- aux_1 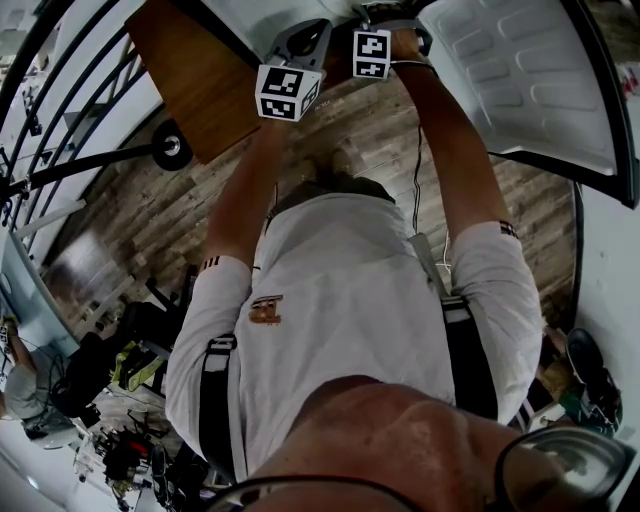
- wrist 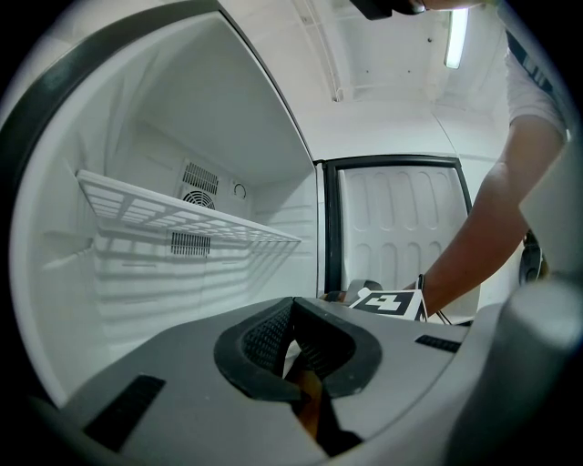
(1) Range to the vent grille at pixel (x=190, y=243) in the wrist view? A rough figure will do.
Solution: 248 mm
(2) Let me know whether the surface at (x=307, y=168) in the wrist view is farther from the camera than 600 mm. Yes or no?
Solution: no
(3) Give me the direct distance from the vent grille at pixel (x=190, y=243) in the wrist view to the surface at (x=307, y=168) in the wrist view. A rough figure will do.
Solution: 353 mm
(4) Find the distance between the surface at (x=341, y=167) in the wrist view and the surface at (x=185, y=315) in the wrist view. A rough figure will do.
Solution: 547 mm
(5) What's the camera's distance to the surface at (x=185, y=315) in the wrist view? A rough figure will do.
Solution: 215 mm
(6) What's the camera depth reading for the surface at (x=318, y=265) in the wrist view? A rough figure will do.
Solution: 340 mm
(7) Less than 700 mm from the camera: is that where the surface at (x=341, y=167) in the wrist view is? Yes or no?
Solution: yes
